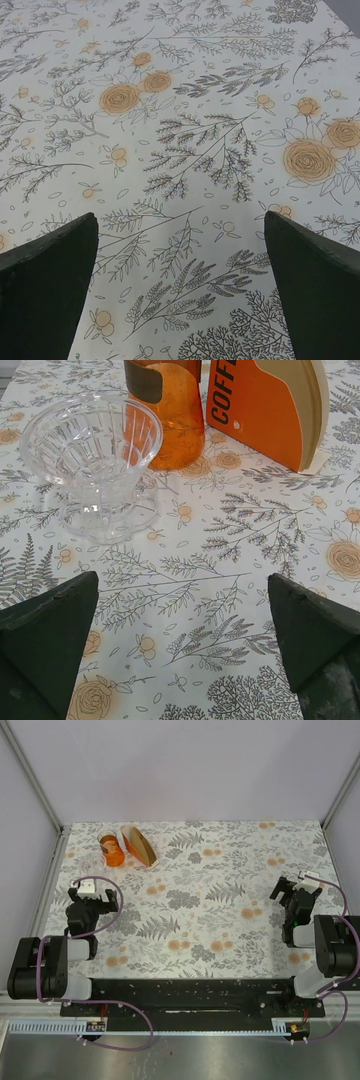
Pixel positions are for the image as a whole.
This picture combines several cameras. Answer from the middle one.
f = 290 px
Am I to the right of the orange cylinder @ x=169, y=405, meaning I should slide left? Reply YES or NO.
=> YES
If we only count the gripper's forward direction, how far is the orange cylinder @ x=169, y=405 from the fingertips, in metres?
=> 0.182 metres in the pointing direction.
